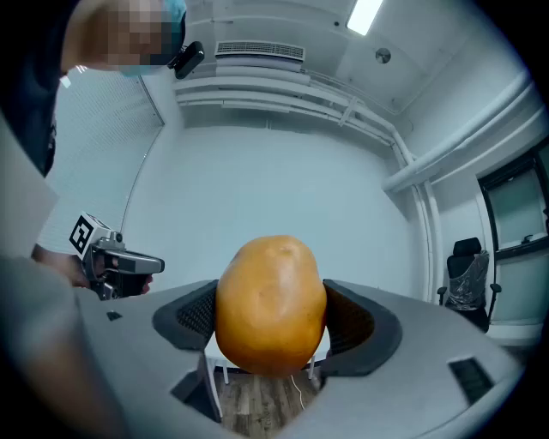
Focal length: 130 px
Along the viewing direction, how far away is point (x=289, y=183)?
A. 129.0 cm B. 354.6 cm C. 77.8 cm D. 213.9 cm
A
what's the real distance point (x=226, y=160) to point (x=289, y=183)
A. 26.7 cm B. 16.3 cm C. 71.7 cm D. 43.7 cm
C
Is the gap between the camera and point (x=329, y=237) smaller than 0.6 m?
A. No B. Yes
A
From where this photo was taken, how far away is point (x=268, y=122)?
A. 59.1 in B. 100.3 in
A
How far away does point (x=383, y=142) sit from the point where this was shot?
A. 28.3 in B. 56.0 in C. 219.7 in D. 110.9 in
B
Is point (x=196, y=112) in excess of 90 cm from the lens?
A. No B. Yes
B
